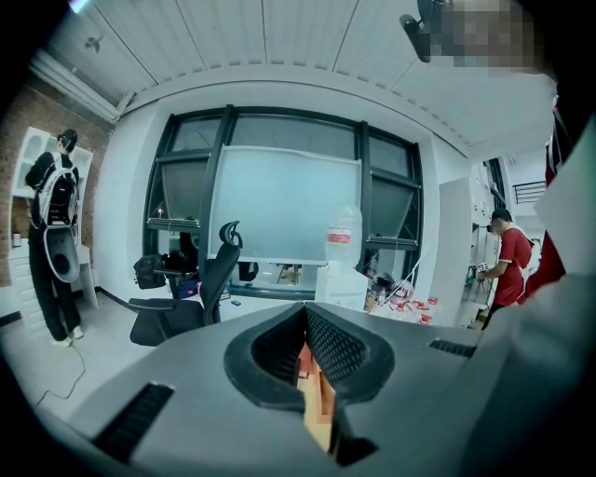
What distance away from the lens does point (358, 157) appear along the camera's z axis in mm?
1514

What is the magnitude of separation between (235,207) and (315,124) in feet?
4.67

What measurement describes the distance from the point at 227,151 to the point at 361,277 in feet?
5.93

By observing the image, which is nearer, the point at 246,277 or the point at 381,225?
the point at 246,277

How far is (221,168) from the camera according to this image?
1.35m

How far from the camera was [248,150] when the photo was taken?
137.5cm

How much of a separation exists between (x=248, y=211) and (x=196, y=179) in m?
0.75

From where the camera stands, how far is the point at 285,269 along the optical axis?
1.57 m

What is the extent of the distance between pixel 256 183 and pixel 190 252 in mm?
1114

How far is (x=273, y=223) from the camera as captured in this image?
1442 millimetres

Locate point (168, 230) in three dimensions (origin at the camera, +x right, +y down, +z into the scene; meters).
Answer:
(-1.483, -0.068, 1.255)

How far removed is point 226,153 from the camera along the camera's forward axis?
4.426 ft

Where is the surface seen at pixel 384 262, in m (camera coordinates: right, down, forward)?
(1.354, 0.411, 2.043)

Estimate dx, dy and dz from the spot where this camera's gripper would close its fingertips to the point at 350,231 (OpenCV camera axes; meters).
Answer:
(0.329, -0.087, 0.788)

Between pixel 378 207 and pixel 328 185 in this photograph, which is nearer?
pixel 328 185

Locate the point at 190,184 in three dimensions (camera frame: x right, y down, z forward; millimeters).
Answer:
(-1244, -591, 1324)

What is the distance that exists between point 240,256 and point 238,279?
1.073 ft

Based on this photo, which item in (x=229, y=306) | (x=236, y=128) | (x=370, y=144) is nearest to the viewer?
(x=229, y=306)

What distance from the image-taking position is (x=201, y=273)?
1.28 m

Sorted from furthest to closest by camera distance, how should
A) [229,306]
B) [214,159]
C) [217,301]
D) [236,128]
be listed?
[236,128] > [214,159] > [229,306] > [217,301]

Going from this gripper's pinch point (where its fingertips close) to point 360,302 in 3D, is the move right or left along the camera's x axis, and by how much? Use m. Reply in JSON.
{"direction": "right", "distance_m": 0.421}

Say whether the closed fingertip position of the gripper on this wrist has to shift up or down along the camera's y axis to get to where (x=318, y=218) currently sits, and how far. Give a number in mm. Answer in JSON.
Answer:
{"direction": "up", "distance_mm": 248}

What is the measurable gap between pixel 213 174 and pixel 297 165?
2.955 feet

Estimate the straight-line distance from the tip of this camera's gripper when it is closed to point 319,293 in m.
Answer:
0.98

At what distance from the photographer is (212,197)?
1325 mm

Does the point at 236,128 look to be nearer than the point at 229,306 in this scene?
No

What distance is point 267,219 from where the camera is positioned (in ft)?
4.71
